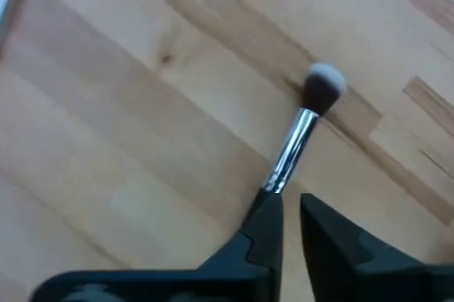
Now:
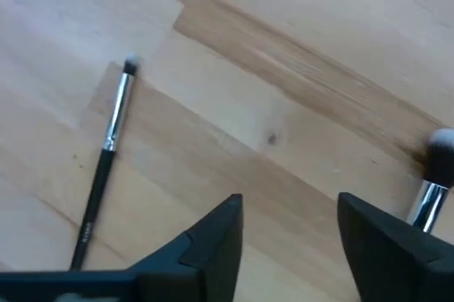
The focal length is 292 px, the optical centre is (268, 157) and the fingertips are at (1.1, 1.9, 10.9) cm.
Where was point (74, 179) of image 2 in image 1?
out of view
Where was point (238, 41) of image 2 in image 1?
out of view
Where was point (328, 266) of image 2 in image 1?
[214, 189]
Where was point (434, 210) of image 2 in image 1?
[305, 135]
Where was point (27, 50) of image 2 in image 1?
out of view
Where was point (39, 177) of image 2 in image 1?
out of view
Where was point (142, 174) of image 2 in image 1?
[31, 84]
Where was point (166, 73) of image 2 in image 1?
out of view
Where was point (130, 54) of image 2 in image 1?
out of view
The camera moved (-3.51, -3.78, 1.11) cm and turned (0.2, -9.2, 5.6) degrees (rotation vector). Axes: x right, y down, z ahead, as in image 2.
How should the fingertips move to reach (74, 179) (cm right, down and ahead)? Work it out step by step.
Match in image 1: out of view, so can't triangulate
Estimated depth ≈ 16.3 cm
Right of the camera = (x - centre x) · depth / focal length = (74 - 268) · 16.3 / 292 = -10.8 cm
Down from the camera = (y - centre y) · depth / focal length = (179 - 157) · 16.3 / 292 = 1.2 cm
From the fingertips = (right, down, depth) - fingertips = (-10.8, 1.2, 16.3) - (1.1, 1.9, 10.9) = (-11.9, -0.7, 5.4) cm
Between the fingers? no
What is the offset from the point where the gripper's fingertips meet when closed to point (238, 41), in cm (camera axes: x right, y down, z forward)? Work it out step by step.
Match in image 1: out of view, so can't triangulate
Estimated depth ≈ 14.6 cm
Right of the camera = (x - centre x) · depth / focal length = (238 - 268) · 14.6 / 292 = -1.5 cm
Down from the camera = (y - centre y) · depth / focal length = (41 - 157) · 14.6 / 292 = -5.8 cm
From the fingertips = (right, down, depth) - fingertips = (-1.5, -5.8, 14.6) - (1.1, 1.9, 10.9) = (-2.6, -7.7, 3.7) cm
Between the fingers? no
